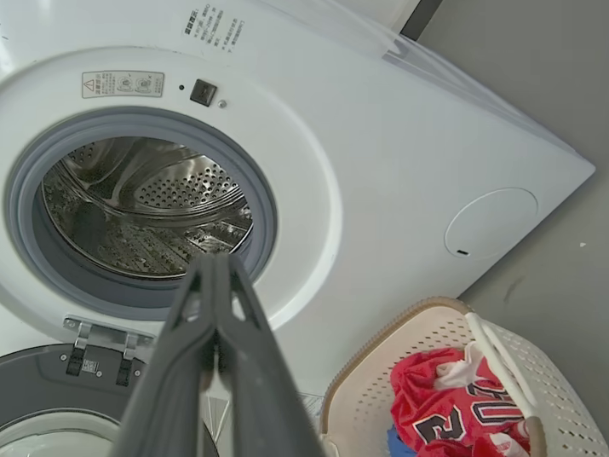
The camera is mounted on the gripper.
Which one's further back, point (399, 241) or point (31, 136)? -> Point (399, 241).
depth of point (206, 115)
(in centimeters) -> Roughly 43.0 cm.
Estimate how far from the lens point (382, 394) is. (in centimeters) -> Roughly 65.8 cm.
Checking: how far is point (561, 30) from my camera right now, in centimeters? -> Roughly 70.3 cm.
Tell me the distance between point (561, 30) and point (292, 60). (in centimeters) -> Roughly 50.9 cm.
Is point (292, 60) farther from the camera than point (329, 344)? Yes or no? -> No.
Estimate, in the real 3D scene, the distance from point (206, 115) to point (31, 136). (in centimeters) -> Roughly 18.9 cm.
